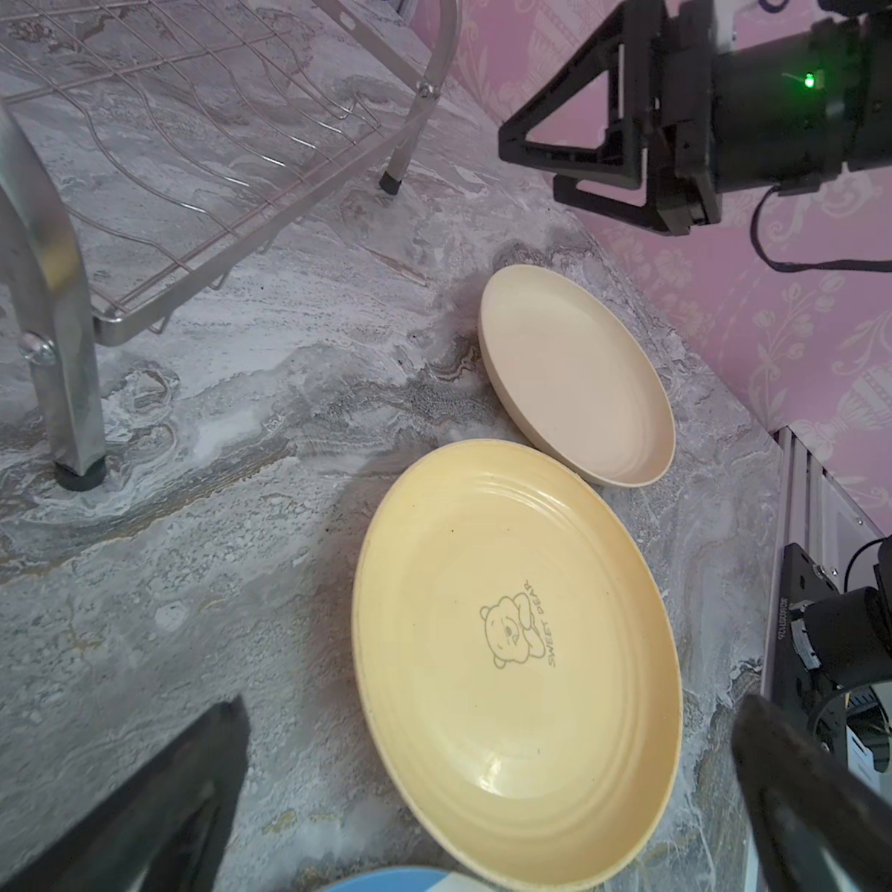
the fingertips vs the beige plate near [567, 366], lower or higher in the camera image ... lower
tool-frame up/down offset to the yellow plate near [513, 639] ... down 124 mm
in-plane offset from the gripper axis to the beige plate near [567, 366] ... right 72 mm, then down 56 mm
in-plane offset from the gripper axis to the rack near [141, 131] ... left 207 mm, then up 107 mm
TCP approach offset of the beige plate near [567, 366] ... 353 mm
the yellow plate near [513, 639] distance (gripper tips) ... 183 mm
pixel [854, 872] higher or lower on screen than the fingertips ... lower
